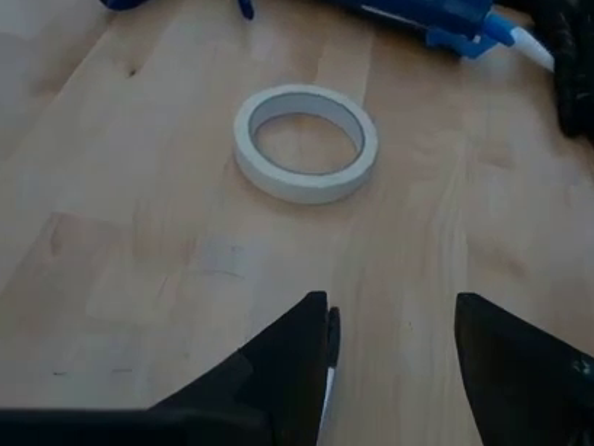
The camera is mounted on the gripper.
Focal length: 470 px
Point [238, 154] appears at a camera distance of 32.3 cm.
In this image, the depth of point [22, 345] is roughly 25.1 cm.
Looking through the camera, point [562, 177] is about 36.3 cm away.
The depth of point [363, 122] is 34.7 cm.
